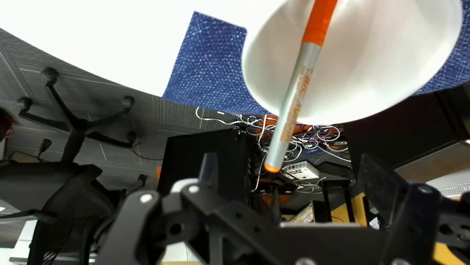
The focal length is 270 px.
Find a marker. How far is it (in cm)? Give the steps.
Location: (293, 96)
Edge pixels: (289, 81), (308, 87)
Size in pixels = √((308 - 289)² + (87 - 81)²) = 20 px
True size ≈ 1.1 cm
Distance = focal length · true size / size in pixels = 270 · 1.1 / 20 = 14.8 cm
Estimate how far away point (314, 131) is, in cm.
162.9
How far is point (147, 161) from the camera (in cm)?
204.4
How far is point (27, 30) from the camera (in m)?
0.216
